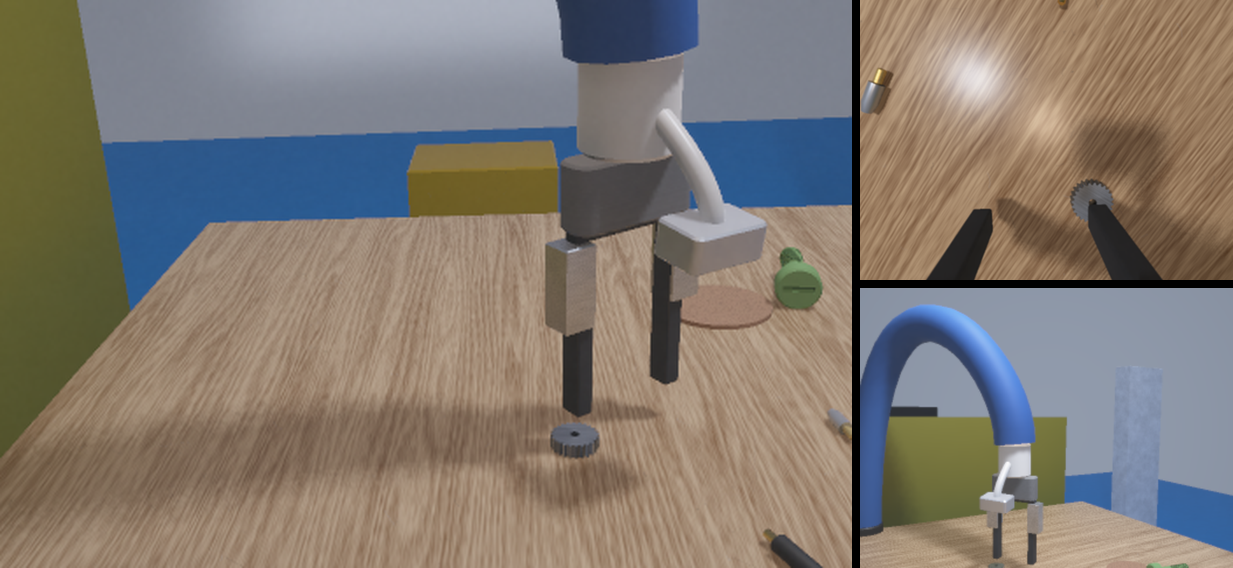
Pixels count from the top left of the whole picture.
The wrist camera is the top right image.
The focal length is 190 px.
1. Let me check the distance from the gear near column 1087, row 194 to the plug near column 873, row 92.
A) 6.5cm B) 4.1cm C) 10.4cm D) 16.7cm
D
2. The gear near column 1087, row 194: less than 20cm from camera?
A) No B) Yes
B
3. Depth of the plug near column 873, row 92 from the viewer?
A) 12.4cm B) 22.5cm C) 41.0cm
A
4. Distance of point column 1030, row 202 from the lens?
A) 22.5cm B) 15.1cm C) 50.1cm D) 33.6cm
B
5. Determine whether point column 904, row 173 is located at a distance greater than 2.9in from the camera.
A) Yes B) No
A
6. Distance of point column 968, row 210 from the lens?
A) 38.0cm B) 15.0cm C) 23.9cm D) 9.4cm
B
